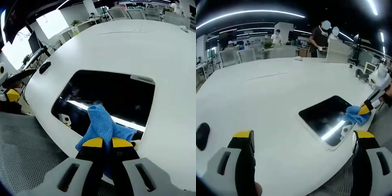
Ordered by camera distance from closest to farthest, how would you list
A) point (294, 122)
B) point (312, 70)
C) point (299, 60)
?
1. point (294, 122)
2. point (312, 70)
3. point (299, 60)

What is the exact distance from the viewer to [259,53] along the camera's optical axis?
2502 millimetres

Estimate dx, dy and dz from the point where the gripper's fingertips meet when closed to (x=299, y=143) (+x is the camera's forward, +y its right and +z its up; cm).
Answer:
(8.4, 0.4, -7.3)

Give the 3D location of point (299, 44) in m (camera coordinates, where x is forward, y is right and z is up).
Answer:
(4.420, 0.282, 3.144)

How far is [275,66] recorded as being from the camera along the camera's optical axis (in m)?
0.844

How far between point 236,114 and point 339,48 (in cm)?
160.7

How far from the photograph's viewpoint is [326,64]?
113.5 cm

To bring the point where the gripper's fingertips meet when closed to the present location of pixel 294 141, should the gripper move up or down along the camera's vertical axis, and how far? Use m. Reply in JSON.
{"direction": "down", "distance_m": 0.069}

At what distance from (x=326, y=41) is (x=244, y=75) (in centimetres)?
173.7

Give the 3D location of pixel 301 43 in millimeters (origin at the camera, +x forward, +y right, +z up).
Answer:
(4459, 358, 3241)

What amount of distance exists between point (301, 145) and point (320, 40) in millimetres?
1903

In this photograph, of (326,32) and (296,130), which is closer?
(296,130)

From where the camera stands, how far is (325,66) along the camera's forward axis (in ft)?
3.316

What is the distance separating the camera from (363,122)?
23.7 centimetres

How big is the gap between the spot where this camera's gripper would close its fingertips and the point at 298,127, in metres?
0.135

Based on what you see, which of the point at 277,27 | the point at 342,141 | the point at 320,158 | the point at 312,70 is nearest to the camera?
the point at 320,158

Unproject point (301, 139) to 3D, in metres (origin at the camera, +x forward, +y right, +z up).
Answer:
(0.220, 0.018, -0.114)

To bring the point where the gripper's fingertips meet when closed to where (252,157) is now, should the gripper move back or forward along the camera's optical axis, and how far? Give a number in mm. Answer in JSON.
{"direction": "back", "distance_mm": 61}

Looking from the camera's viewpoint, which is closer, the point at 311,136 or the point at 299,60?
the point at 311,136

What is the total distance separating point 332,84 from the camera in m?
0.549

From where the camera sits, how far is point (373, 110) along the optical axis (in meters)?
0.325

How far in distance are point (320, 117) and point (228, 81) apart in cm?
66.7

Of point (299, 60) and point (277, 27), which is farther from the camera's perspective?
point (277, 27)

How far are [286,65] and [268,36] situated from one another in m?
4.624

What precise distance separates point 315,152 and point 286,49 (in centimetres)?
245.7

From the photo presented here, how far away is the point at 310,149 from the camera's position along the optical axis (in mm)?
195

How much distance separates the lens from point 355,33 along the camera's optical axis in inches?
113.19
